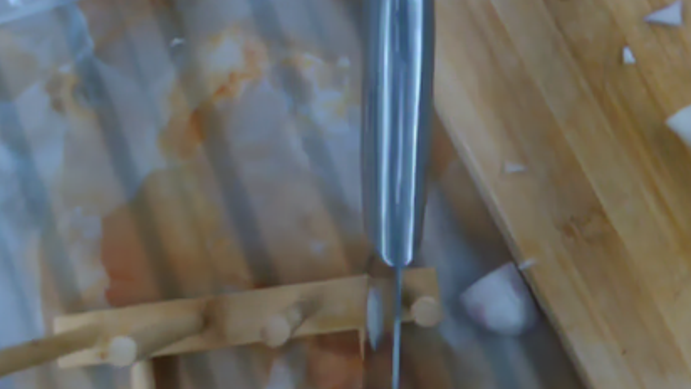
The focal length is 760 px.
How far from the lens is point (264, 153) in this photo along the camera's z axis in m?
0.332

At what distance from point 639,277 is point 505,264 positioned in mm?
54

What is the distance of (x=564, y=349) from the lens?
12.04 inches

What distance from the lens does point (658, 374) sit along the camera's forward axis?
29.8 centimetres

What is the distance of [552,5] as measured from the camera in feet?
1.033

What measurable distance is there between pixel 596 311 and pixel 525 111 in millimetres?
86

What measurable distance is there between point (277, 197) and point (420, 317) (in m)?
0.081

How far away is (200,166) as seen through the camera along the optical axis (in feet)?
1.089

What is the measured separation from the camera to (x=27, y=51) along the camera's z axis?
0.340 metres

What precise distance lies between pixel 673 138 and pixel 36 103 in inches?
10.66

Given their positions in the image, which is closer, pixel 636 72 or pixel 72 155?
pixel 636 72

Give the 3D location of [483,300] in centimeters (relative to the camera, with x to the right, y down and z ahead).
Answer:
(5.9, 4.5, 31.7)

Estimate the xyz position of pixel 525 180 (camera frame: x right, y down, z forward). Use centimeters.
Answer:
(7.4, -0.6, 30.8)

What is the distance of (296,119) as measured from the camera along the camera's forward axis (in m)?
0.332

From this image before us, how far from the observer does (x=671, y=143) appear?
0.307 metres

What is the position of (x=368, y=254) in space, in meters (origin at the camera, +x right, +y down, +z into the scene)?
(0.010, 0.026, 0.325)

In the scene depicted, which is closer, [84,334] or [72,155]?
[84,334]

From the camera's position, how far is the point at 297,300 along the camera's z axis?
311mm

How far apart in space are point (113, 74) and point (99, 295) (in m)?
0.097

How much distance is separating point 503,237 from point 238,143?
0.121 m

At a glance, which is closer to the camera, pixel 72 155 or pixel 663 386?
pixel 663 386
